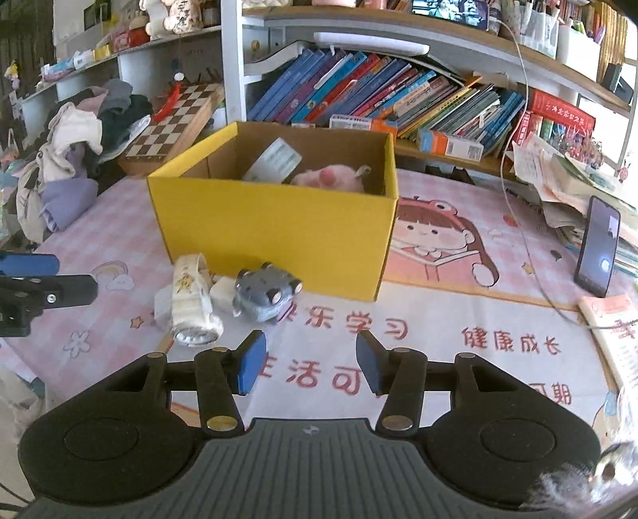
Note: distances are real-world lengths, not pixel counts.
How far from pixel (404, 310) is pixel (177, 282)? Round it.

I'd say 22 centimeters.

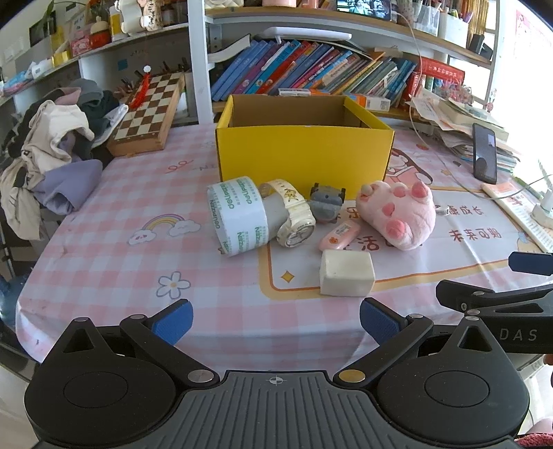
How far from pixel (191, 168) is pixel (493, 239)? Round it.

I'd say 57 centimeters.

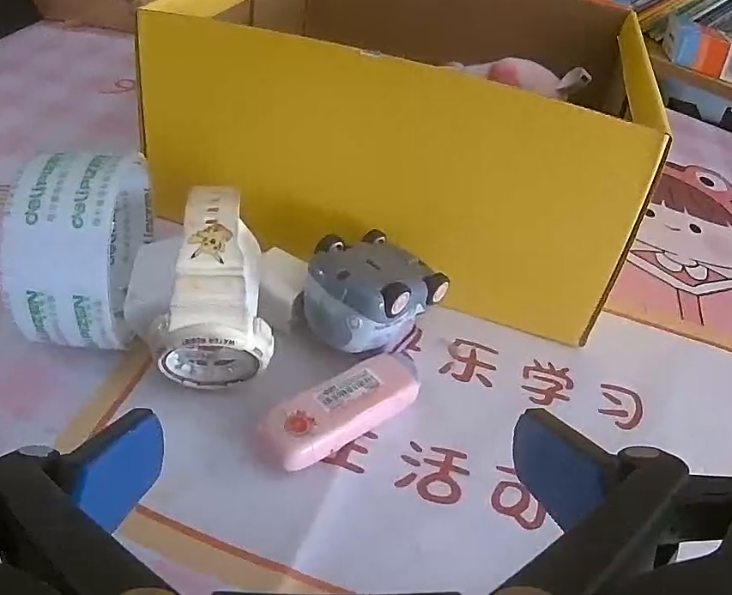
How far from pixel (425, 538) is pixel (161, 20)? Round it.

I'd say 24 centimeters.

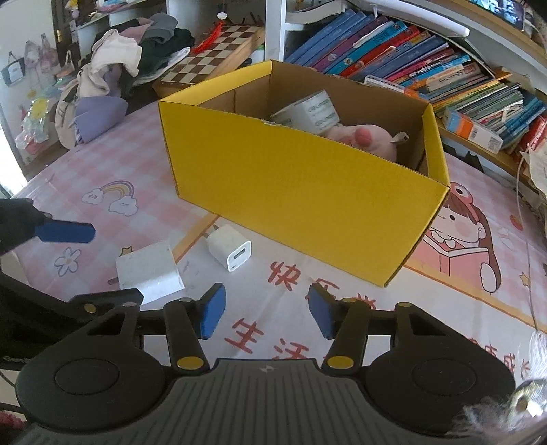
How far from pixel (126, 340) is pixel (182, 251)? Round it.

I'd say 18 centimeters.

